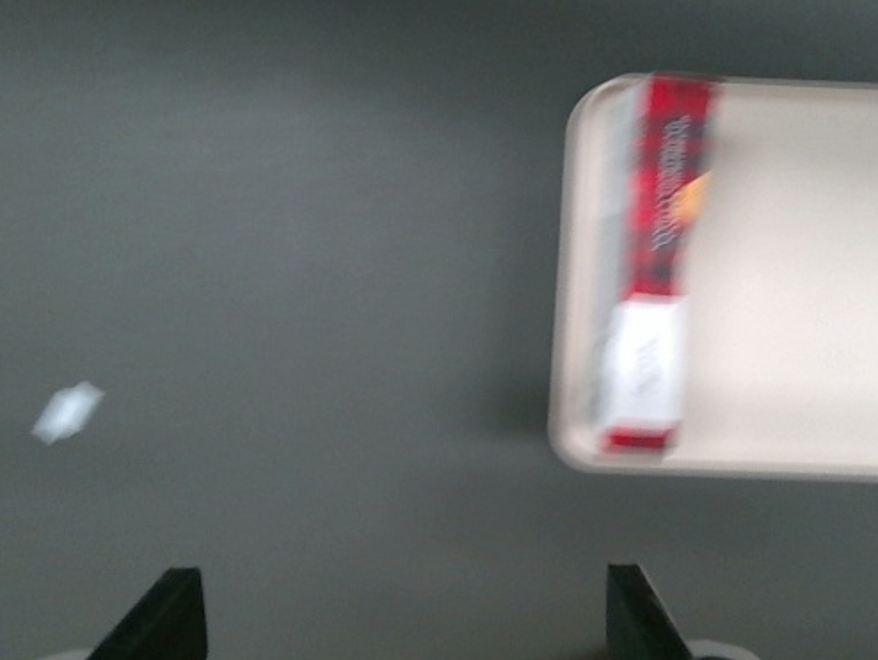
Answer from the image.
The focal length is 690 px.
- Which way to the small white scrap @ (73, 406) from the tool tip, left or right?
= left
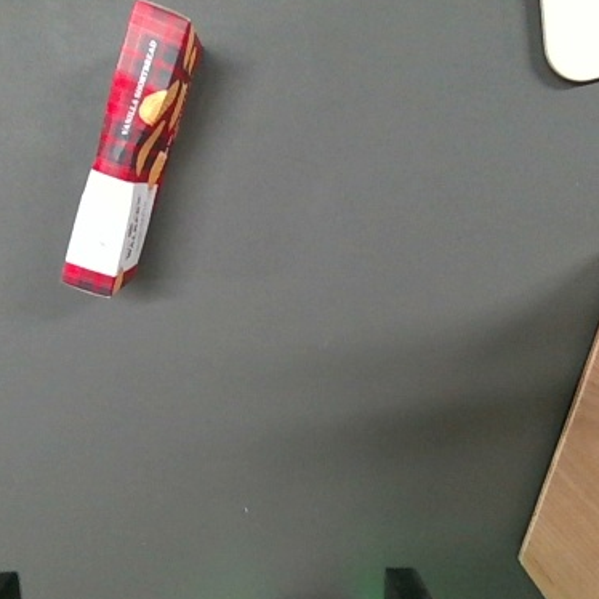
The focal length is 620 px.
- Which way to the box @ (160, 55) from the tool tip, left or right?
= left
